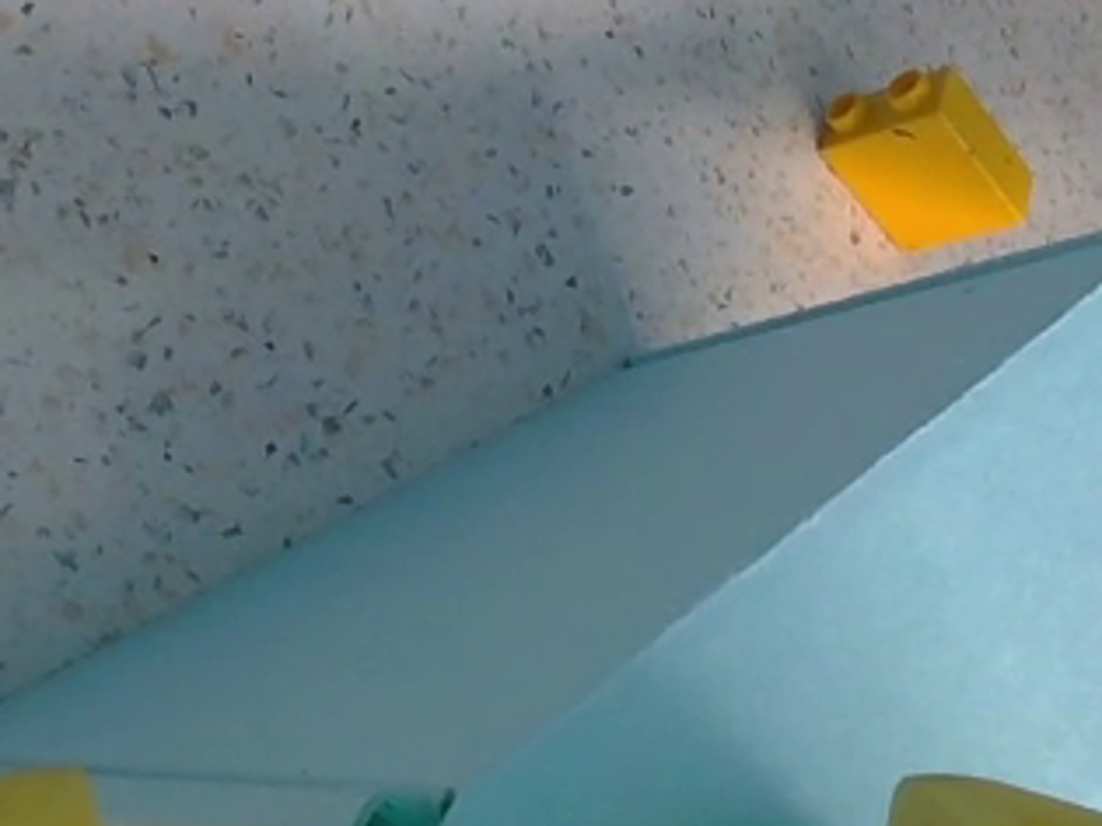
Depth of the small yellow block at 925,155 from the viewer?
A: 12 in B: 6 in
A
